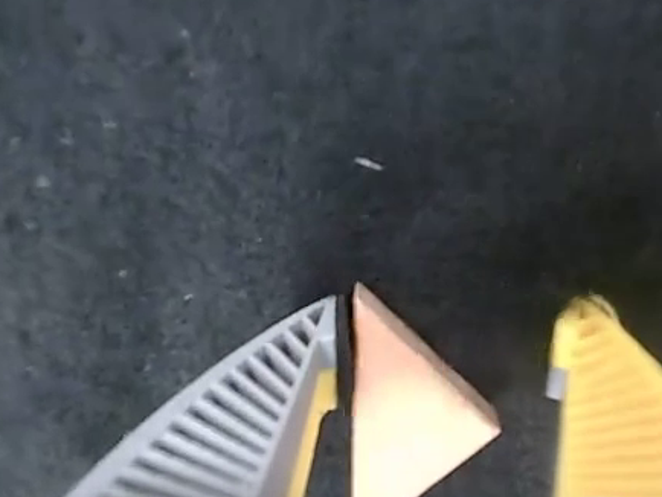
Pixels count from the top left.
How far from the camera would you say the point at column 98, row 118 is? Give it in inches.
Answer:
Roughly 4.0 inches from the viewpoint.
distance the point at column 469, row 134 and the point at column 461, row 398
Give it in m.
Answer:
0.043 meters
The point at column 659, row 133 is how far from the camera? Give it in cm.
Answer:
The depth is 9.7 centimeters.
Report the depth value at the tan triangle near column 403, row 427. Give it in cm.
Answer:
It's 11.5 centimeters away.
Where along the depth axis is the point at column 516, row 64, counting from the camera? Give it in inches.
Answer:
That's 3.7 inches.
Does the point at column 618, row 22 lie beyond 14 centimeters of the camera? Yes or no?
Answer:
No.
